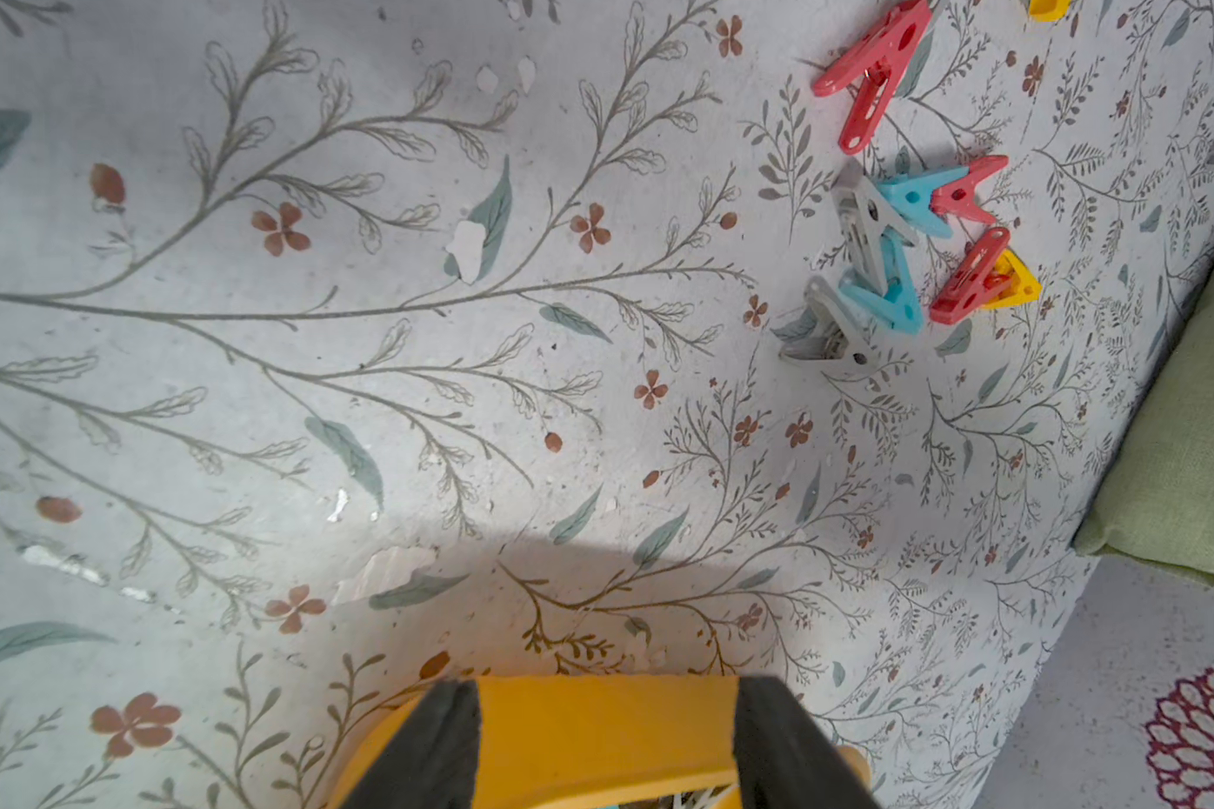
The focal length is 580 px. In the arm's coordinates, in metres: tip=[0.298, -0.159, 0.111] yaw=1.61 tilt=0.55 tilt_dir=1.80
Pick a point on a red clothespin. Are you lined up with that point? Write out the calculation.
Red clothespin: at (971, 287)
Where the gripper would land: (442, 441)
Error right in the image ≈ 0.265 m
Error up in the image ≈ 0.017 m
Image right, in the arm's axes = (cos(yaw), sin(yaw)) = (cos(1.61), sin(1.61)) = (-0.039, 0.999)
Image up, in the arm's axes = (-sin(yaw), cos(yaw)) = (-0.999, -0.039)
Move = error right * image right + error up * image up = 0.265 * (-0.039, 0.999) + 0.017 * (-0.999, -0.039) = (-0.027, 0.264) m
Target = tip + move = (0.298, -0.159) + (-0.027, 0.264) = (0.271, 0.105) m
Length of the move = sqrt((-0.027)^2 + 0.264^2) = 0.265 m
Lined up (within 0.02 m)? 0.265 >= 0.02, so no
